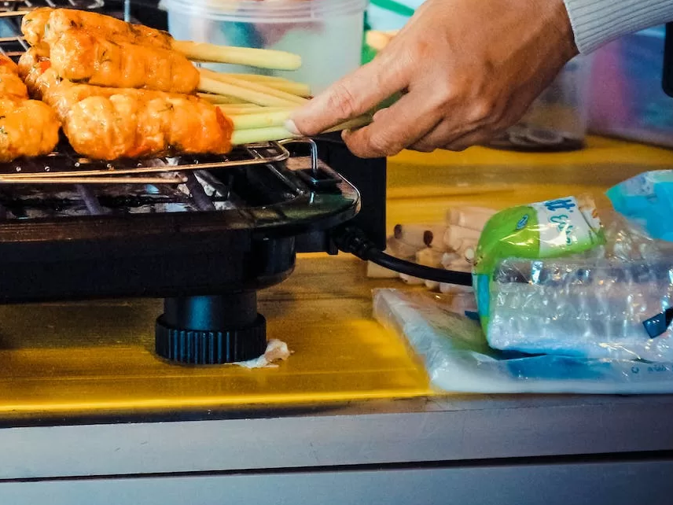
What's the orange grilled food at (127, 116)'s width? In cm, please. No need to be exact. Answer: 4 centimetres
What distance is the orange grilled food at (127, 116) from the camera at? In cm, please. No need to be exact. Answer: 128 centimetres
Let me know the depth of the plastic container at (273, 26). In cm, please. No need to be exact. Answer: 152 centimetres
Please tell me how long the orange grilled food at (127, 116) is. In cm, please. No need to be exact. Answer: 12 centimetres
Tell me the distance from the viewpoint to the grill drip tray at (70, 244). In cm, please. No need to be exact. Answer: 117 centimetres
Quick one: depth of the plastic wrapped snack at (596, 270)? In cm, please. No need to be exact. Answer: 125 centimetres
